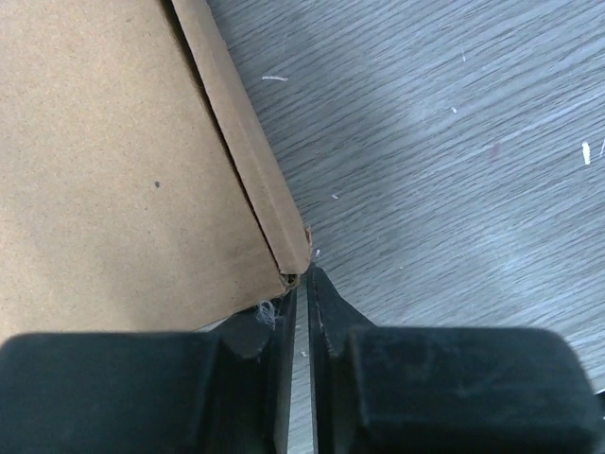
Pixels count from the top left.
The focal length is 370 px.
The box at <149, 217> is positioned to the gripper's left.
